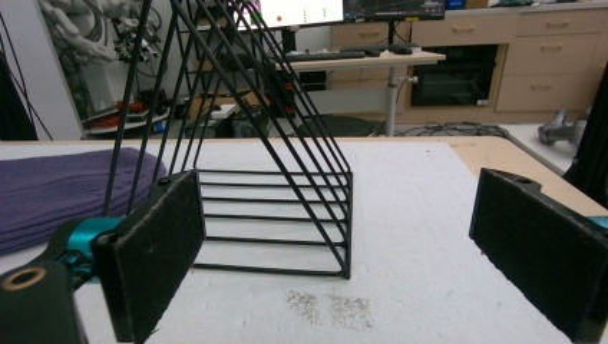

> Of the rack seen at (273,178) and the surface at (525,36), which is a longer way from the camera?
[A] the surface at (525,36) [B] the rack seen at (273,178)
A
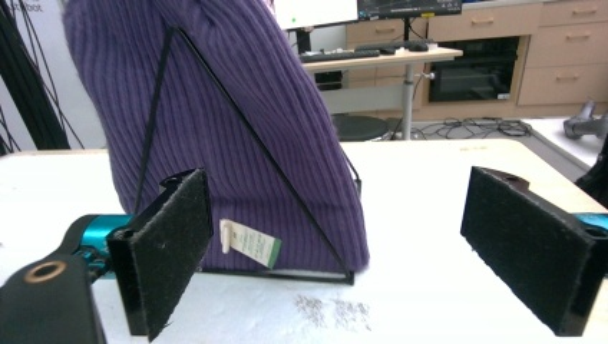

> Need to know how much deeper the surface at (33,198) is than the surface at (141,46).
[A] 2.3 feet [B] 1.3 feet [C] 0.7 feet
C
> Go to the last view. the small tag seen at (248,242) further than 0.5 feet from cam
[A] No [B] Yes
B
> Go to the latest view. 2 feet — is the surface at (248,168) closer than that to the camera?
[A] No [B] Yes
B
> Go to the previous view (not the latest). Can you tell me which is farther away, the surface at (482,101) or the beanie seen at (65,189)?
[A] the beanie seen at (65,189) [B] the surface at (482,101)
B
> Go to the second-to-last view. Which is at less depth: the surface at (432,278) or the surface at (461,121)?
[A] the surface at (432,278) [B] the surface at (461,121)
A
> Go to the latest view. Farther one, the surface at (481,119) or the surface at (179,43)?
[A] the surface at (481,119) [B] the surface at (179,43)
A
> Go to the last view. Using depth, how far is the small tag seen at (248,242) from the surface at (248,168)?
0.2 feet.
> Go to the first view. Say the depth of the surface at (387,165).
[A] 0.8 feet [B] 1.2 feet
B
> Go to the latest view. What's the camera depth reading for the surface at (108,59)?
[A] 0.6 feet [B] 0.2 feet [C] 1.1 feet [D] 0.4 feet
A
